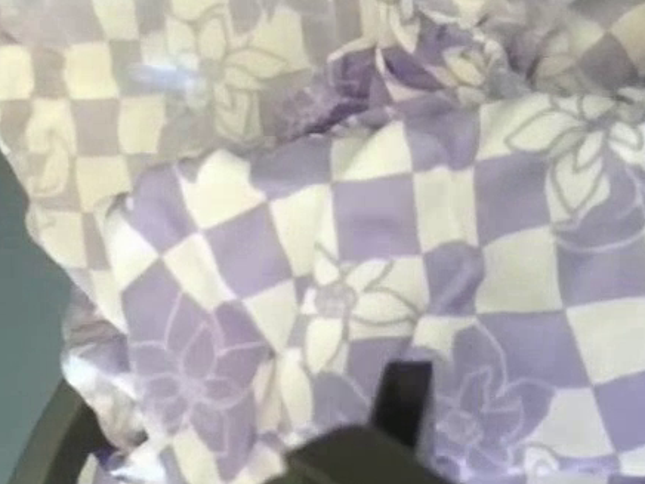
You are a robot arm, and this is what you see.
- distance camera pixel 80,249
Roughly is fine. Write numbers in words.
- twenty-nine centimetres
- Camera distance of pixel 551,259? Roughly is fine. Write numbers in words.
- eighteen centimetres
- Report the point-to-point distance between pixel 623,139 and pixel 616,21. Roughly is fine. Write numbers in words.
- five centimetres
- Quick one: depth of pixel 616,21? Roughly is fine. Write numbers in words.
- twenty-two centimetres
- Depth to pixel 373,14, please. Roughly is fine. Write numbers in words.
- twenty-four centimetres
